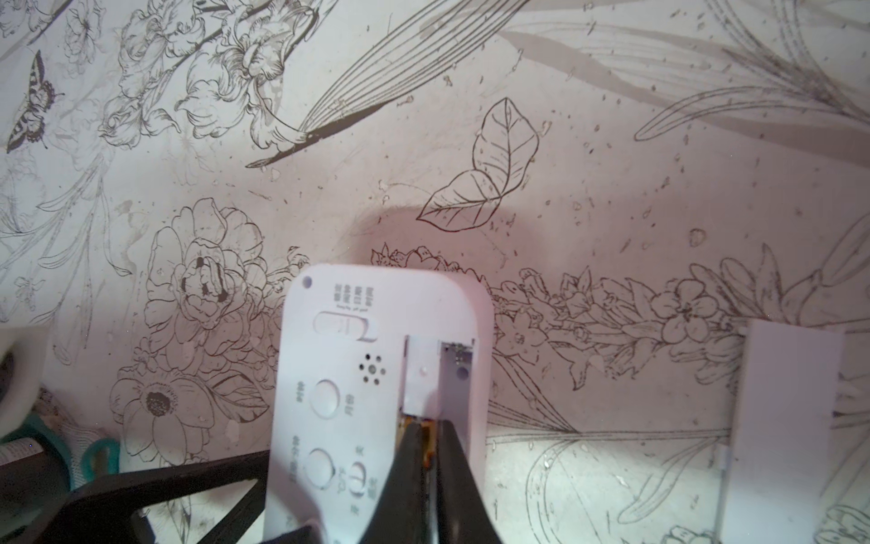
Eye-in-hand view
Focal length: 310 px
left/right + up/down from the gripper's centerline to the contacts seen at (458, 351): Right: 0.9 centimeters, up: 1.9 centimeters.
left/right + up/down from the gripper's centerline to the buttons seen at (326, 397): Left: 3.6 centimeters, up: 0.1 centimeters.
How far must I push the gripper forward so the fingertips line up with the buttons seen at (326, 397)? 1.5 centimeters.
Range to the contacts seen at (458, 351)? 10.1 centimeters.
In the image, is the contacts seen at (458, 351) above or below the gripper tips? Above.
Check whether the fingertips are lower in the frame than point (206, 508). No.
